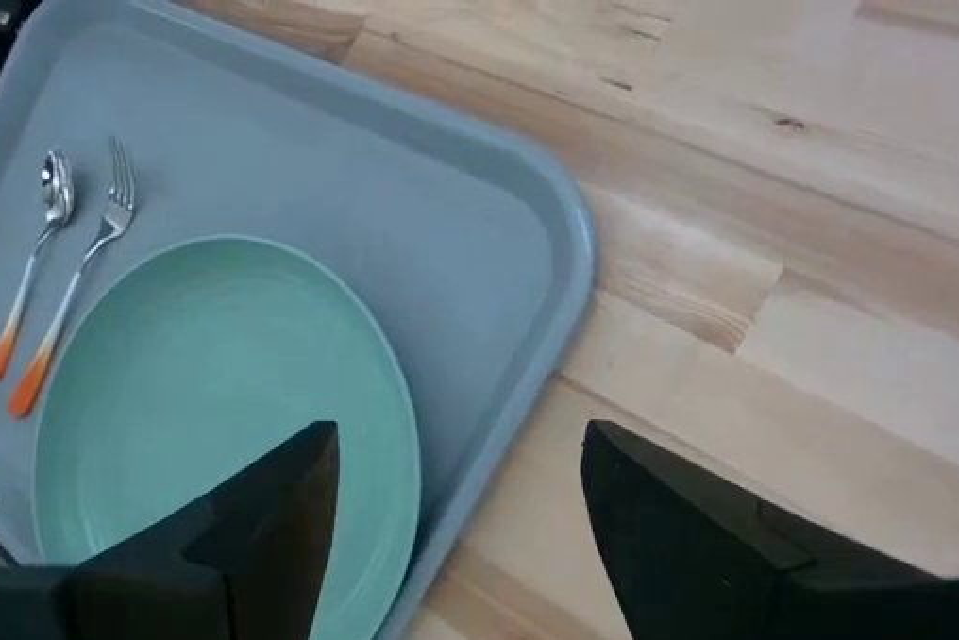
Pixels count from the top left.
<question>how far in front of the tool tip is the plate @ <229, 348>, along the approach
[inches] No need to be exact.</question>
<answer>10 in.</answer>
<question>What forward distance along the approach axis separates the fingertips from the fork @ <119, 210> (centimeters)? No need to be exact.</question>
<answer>32 cm.</answer>
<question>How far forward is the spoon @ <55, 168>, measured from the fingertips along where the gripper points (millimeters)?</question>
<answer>337 mm.</answer>
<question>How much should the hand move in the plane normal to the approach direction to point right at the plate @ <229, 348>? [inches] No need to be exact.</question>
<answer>5 in left / 3 in down.</answer>
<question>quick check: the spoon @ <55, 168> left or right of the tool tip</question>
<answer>Left.</answer>
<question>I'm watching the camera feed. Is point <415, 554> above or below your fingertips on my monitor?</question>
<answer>Below.</answer>
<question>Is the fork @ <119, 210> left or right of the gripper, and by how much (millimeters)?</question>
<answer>201 mm left.</answer>
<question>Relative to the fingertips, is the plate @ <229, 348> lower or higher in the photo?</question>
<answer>Higher.</answer>
